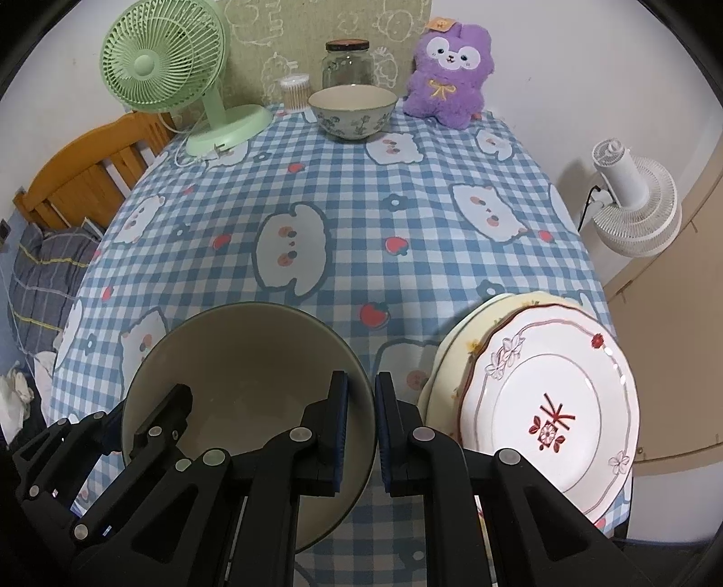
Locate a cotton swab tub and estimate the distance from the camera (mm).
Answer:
[296,93], 369 mm

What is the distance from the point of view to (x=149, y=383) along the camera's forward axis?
0.116m

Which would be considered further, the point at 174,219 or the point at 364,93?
the point at 364,93

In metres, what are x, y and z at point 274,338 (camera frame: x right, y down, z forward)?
(-0.045, 0.015, 0.142)

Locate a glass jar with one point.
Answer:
(348, 63)

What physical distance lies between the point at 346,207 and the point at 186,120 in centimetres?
52.1

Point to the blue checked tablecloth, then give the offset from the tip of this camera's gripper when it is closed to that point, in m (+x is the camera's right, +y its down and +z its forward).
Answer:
(362, 217), offset (0.002, -0.134, 0.152)

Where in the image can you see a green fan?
[172,68]

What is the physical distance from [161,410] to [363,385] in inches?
4.02

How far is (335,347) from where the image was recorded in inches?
4.86

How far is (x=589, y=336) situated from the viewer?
0.168 meters

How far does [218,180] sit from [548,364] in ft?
1.433

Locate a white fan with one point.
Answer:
(633,203)

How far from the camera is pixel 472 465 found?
0.069 meters

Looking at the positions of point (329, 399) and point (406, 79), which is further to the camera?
point (406, 79)

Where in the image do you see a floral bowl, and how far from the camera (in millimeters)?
(353, 113), 280 millimeters

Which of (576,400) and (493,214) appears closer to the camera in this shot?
(576,400)

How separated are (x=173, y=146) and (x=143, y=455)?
582 mm

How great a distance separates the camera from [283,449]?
0.071 m

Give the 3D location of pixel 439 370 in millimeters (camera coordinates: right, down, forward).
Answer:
(51, 39, 169)

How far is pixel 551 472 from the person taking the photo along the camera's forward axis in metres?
0.143

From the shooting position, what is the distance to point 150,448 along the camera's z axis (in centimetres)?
7.9

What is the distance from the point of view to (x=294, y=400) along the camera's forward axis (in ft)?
0.496
